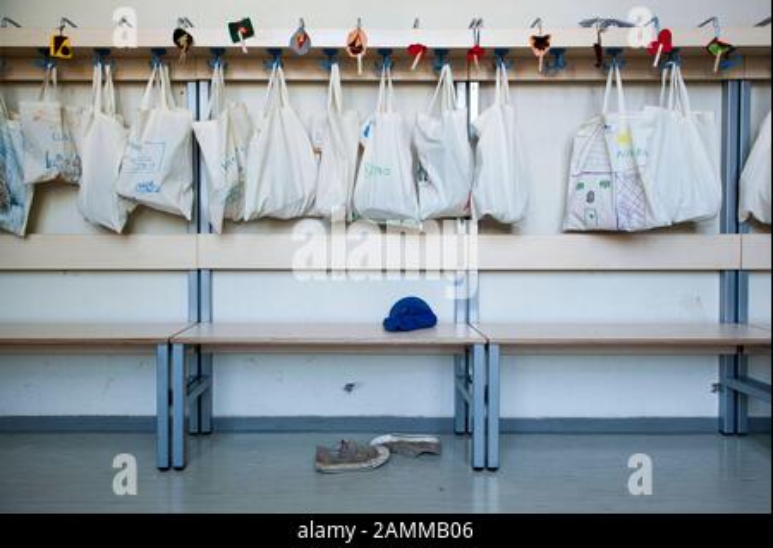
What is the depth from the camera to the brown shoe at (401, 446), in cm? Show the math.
Opposite edges: (370, 444), (441, 444)
Actual size across the view ~ 26.1 cm
Size in the image = 441 - 370 = 71 px
Focal length ~ 600 px
Depth = focal length * actual size / size in the image = 600 * 26.1 / 71 = 220.6 cm
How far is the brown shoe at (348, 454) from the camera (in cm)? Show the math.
Opposite edges: (314, 458), (390, 451)
Actual size across the view ~ 26.8 cm
Size in the image = sqrt((390 - 314)**2 + (458 - 451)**2) = 76 px
Depth = focal length * actual size / size in the image = 600 * 26.8 / 76 = 211.6 cm
